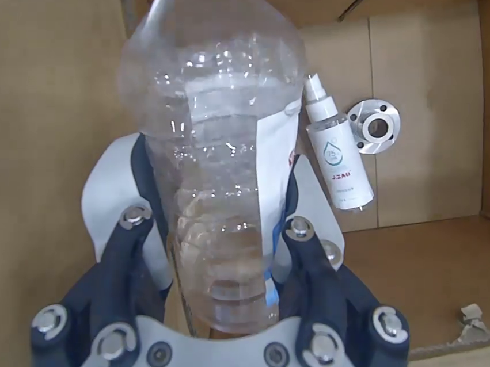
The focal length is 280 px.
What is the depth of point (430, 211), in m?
0.294
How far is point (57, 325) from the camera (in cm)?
6.6
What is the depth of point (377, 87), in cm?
27.9
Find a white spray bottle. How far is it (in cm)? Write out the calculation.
Position in the image: (329, 130)
Edge pixels: (314, 150), (353, 136)
Apparent size = sqrt((353 - 314)^2 + (150 - 136)^2) = 41 px
Actual size ≈ 3.6 cm
Distance = focal length * actual size / apparent size = 280 * 3.6 / 41 = 24.6 cm
